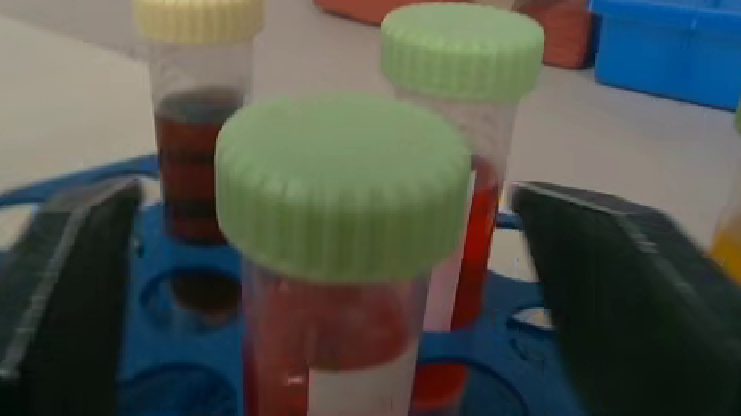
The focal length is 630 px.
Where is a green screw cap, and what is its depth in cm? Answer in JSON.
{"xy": [343, 184], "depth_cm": 7.8}
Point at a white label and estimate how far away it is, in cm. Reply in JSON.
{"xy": [357, 413], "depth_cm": 9.6}
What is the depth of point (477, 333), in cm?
15.4
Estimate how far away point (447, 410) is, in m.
0.14
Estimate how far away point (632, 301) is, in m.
0.07
